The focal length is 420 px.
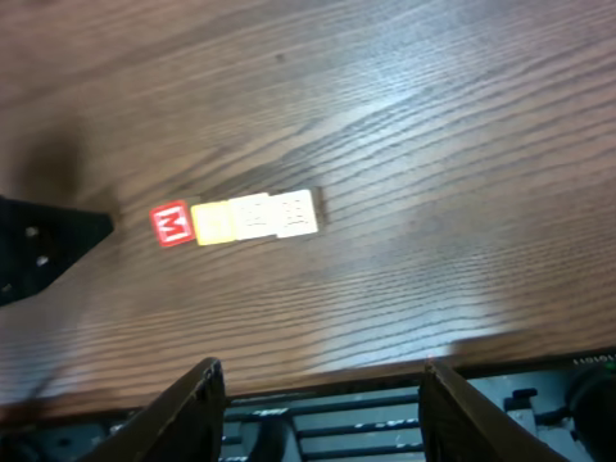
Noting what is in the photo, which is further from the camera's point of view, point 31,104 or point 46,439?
point 46,439

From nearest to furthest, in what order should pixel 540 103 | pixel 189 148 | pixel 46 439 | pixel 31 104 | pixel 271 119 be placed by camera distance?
pixel 540 103 → pixel 271 119 → pixel 189 148 → pixel 31 104 → pixel 46 439

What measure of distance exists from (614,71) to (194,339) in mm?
367

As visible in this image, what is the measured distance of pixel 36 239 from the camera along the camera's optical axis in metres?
0.287

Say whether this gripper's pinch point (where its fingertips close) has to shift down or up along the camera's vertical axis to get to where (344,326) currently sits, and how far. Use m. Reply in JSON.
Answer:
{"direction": "down", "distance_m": 0.041}

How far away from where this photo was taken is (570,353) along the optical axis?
0.272 meters

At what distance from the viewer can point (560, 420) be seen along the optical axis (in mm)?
224

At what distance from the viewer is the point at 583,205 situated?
10.64 inches

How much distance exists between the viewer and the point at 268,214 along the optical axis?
29.5 cm

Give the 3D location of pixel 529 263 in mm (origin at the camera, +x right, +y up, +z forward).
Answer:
(154, -23, 285)

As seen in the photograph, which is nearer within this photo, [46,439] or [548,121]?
[548,121]

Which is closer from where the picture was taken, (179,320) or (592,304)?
(592,304)

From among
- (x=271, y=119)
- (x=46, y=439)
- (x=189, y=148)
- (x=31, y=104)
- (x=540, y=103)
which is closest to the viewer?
(x=540, y=103)

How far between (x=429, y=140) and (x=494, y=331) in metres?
0.147

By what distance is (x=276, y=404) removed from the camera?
0.335 m

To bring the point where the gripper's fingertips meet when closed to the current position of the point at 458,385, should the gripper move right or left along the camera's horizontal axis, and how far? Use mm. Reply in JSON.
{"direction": "right", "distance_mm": 26}

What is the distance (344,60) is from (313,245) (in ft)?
0.448

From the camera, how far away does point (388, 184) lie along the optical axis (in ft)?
0.984

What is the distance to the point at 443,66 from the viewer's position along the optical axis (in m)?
0.277

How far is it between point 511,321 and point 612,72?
17.6 cm

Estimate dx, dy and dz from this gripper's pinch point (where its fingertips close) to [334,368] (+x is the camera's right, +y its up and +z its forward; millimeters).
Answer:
(19, -77, 241)

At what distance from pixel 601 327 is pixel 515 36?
20.6 centimetres

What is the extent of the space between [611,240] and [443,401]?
0.263m

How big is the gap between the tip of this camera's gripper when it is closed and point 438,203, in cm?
22.5

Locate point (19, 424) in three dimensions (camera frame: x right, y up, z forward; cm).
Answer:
(-29.0, -19.5, 42.5)

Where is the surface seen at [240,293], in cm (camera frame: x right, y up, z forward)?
(-5.5, -5.1, 34.5)

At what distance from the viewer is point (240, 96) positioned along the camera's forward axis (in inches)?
12.43
